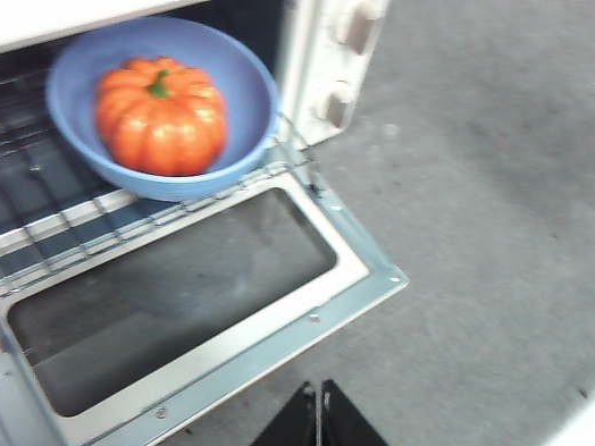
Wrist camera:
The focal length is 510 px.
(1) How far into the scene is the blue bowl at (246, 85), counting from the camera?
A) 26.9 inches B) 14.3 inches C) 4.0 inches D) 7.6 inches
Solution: B
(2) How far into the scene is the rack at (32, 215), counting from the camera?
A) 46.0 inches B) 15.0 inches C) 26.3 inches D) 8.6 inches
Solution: B
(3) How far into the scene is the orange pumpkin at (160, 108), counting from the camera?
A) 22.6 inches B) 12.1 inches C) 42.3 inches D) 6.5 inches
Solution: B
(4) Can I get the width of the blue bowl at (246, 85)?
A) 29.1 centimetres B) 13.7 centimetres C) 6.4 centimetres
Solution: B
